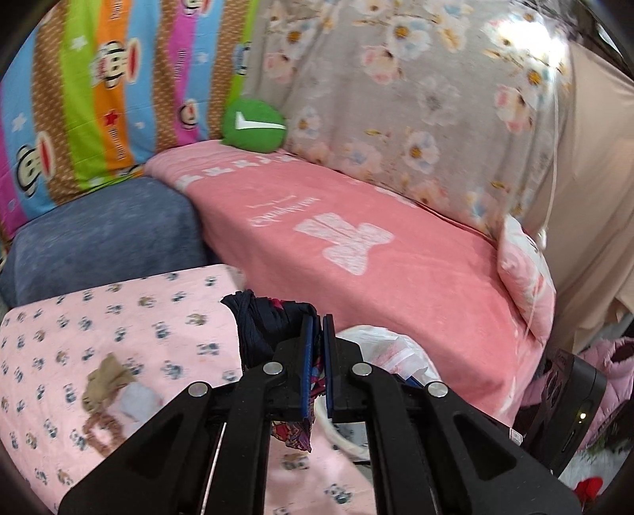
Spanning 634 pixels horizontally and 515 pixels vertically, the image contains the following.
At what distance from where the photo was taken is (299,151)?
1220mm

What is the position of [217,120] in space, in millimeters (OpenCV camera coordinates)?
(-524, -712, 1051)

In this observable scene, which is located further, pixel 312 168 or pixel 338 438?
pixel 312 168

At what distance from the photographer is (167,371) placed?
300 millimetres

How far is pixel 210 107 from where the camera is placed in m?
0.958

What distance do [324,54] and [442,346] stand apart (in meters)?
1.230

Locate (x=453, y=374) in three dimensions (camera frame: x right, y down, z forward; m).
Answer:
(0.304, 0.261, 0.439)

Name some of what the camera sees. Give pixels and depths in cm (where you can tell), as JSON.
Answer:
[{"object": "pink panda-print table", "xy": [119, 316], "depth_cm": 33.6}, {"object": "pink-covered sofa", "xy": [356, 254], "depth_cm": 61.0}, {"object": "blue cushion", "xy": [102, 234]}, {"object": "tan cloth", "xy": [102, 380]}, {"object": "pale cloth", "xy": [134, 400], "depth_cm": 21.1}, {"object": "bin", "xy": [381, 348]}]

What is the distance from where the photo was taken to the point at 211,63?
0.780 meters

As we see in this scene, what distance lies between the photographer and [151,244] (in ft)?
2.147

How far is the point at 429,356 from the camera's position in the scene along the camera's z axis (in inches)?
17.99

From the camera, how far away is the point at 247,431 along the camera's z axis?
48 mm

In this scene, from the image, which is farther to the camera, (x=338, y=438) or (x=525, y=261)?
(x=525, y=261)

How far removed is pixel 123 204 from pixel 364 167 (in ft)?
3.389

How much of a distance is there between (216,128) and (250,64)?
407mm

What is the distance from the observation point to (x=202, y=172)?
0.807 meters

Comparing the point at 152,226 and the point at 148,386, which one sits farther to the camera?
the point at 152,226

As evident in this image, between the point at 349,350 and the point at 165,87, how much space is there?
1.132 meters
